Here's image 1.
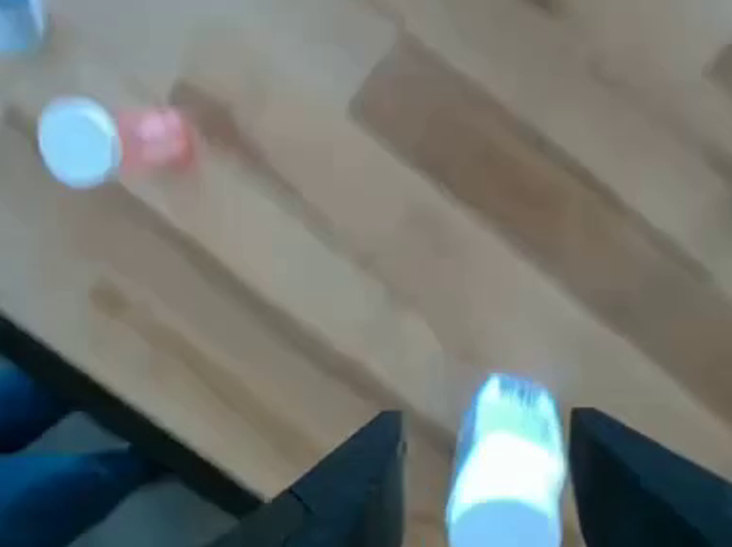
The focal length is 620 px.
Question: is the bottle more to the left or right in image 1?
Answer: Right

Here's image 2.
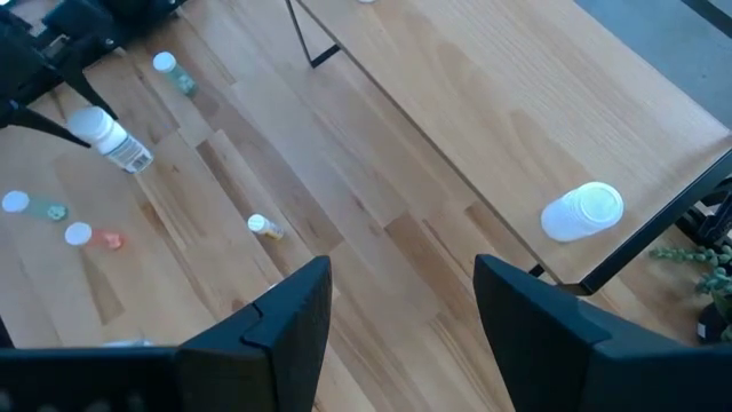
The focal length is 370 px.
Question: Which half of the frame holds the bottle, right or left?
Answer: Left

